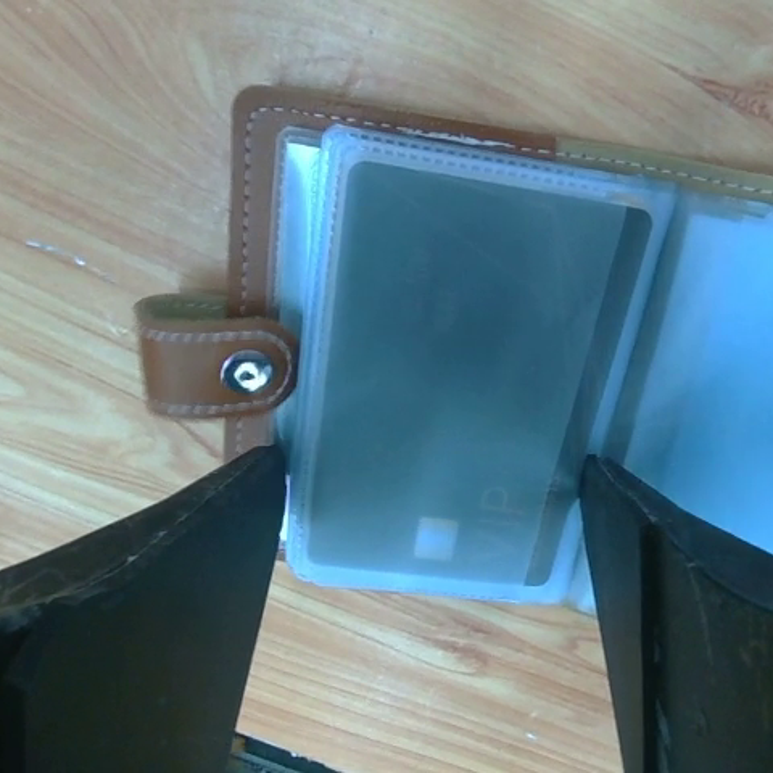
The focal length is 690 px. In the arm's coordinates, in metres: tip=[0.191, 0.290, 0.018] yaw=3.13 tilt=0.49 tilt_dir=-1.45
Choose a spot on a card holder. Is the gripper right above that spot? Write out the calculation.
Card holder: at (556, 298)
Going straight down, the gripper lands at: (429, 466)
Error right in the picture ≈ 0.025 m
Error up in the picture ≈ 0.039 m
Picture right, in the arm's axes = (cos(yaw), sin(yaw)) = (cos(3.13), sin(3.13)) = (-1.000, 0.012)
Picture up, in the arm's axes = (-sin(yaw), cos(yaw)) = (-0.012, -1.000)
Move = error right × picture right + error up × picture up = 0.025 × (-1.000, 0.012) + 0.039 × (-0.012, -1.000) = (-0.025, -0.039) m
Target = tip + move = (0.191, 0.290) + (-0.025, -0.039) = (0.166, 0.251) m
Length of the move = √((-0.025)² + (-0.039)²) = 0.046 m
Lined up (within 0.02 m)? 0.046 ≥ 0.02, so no
